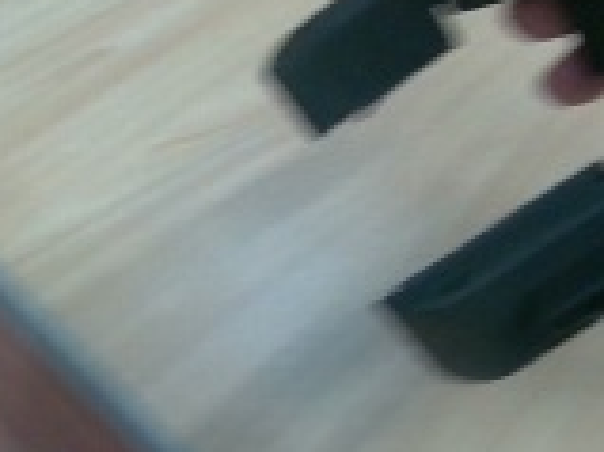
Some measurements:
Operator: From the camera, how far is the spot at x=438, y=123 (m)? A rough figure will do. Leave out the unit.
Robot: 0.35
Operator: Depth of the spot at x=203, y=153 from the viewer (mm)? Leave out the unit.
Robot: 330
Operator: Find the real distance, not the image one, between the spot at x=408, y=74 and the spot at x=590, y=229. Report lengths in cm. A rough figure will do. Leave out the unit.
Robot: 8
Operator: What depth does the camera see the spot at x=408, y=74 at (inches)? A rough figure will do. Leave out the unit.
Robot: 8
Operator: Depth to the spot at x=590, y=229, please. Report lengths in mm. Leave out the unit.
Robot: 123
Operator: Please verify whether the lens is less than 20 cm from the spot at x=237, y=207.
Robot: No.
